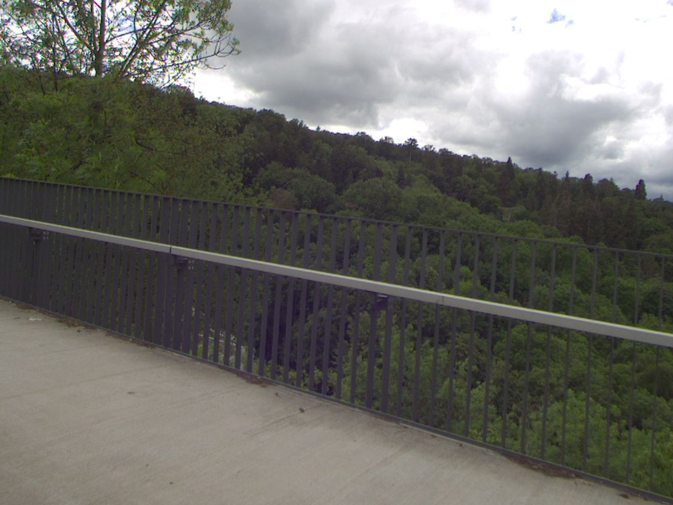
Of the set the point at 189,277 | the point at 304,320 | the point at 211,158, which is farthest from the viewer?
the point at 211,158

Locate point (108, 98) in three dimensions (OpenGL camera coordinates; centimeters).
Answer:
(-306, 200, -817)

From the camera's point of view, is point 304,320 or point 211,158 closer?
point 304,320

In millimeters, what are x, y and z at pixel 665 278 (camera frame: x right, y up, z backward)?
(1808, -137, -3417)

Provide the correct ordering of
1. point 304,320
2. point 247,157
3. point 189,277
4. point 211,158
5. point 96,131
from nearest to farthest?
point 304,320, point 189,277, point 96,131, point 211,158, point 247,157

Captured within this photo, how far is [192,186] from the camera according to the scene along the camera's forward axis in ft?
44.7

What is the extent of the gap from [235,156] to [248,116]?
89 centimetres

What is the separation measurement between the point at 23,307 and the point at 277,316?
3.30 metres

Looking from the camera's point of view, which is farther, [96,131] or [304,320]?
[96,131]

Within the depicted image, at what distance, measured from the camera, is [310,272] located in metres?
4.78

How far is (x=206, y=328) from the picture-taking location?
14.4 metres

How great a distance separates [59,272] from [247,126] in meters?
6.78

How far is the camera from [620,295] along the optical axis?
358 cm

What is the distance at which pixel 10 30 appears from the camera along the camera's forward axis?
10.1 meters

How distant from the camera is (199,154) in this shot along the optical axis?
1247 cm

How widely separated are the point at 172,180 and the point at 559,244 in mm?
9689

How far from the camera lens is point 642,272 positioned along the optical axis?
3414 mm

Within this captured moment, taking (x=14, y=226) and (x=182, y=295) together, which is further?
(x=14, y=226)

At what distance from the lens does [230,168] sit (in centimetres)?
1205

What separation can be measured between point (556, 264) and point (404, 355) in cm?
3332

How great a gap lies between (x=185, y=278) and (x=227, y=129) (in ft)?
24.0

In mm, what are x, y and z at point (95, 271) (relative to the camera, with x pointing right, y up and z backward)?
(-2363, -178, -5982)

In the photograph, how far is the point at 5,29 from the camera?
32.7 ft
